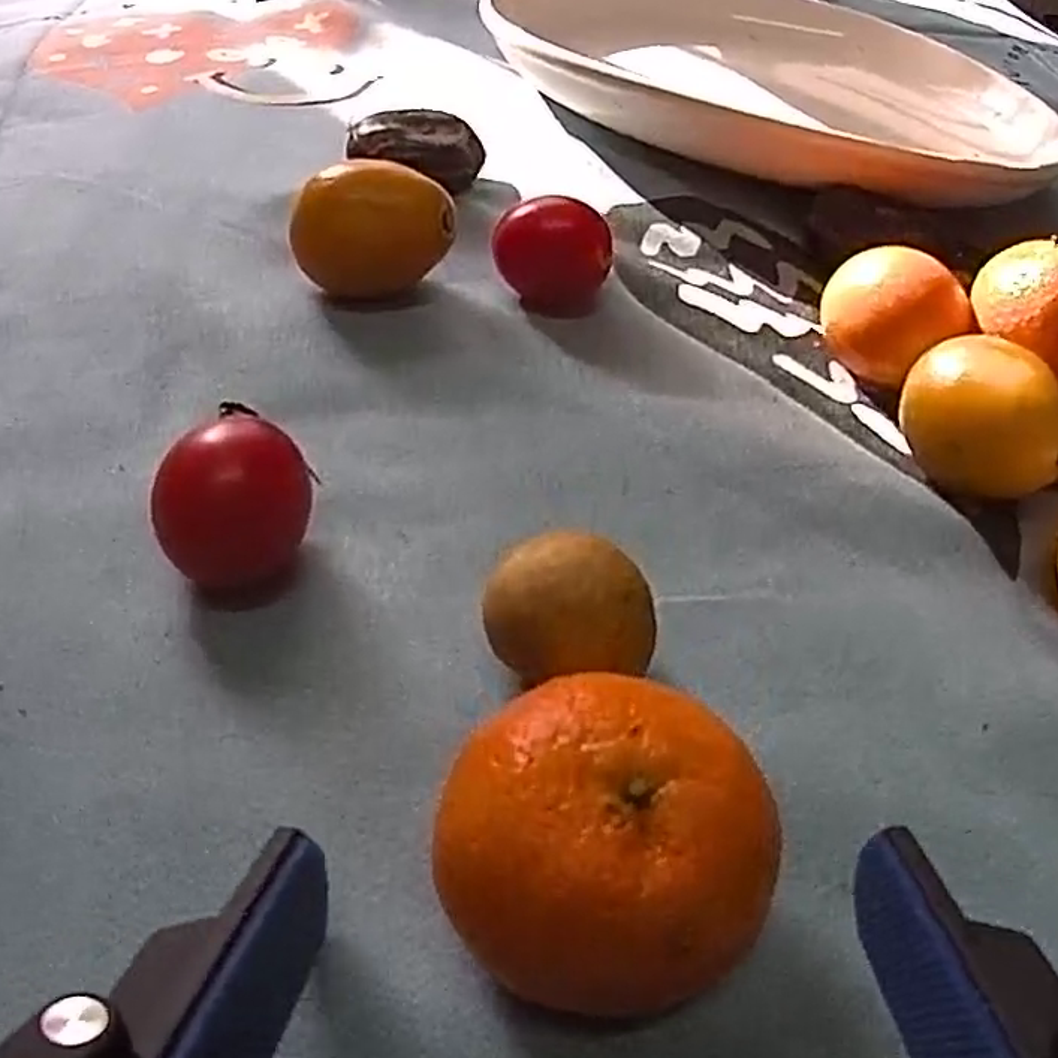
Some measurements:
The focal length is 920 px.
[request] To put a marker next to the yellow fruit at <371, 228> on the side nearest the big orange at <606, 844>, should it go on the left or right of the yellow fruit at <371, 228> in the photo?
[reply] right
[request] If the photo were rotated 180 degrees, would the yellow fruit at <371, 228> be to the right or left of the big orange at <606, 844>?
[reply] right
[request] Suppose a person claims the big orange at <606, 844> is farther from the lens than the yellow fruit at <371, 228>. Is that person right or wrong?
[reply] wrong
[request] If the image were displayed upside down on a monitor, which of the small brown-green fruit at <569, 605> or the yellow fruit at <371, 228> would a viewer see further down the screen?
[reply] the yellow fruit
